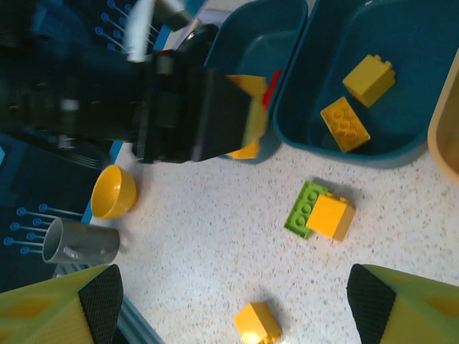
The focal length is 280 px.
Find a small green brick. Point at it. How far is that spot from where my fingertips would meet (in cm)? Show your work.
Where the fingertips would meet: pixel (234, 279), depth ≈ 9.3 cm
Small green brick: pixel (297, 220), depth ≈ 33.4 cm
Ahead = object depth − fingertip depth = 33.4 − 9.3 = 24.1 cm
Right of the fingertips ≈ 7.8 cm
Down from the fingertips ≈ 2.0 cm
Total distance = √(ahead² + right² + down²) = √(24.1² + 7.8² + 2.0²) = 25.4 cm
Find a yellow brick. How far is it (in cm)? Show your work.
Position in the image: (371, 78)
Edge pixels: (357, 65), (385, 92)
Span in the image = √((385 − 357)² + (92 − 65)²) = 39 px
Physical span ≈ 4.3 cm
Depth = focal length × physical span / span in the image = 280 × 4.3 / 39 = 30.9 cm
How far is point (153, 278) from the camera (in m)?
0.476
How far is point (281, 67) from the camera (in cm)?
42.7
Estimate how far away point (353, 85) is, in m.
0.310
